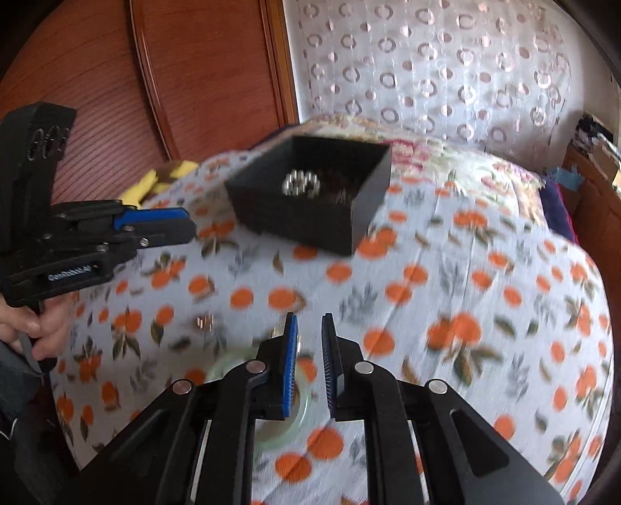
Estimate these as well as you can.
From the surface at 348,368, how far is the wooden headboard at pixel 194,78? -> 108.0cm.
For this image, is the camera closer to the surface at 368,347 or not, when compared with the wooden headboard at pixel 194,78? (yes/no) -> Yes.
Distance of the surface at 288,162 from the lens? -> 27.5cm.
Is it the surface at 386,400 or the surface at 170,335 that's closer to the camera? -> The surface at 386,400.
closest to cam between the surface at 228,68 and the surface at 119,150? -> The surface at 119,150.
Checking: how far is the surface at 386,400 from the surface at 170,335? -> 17.6cm.
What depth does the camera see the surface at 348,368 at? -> 8.1cm.
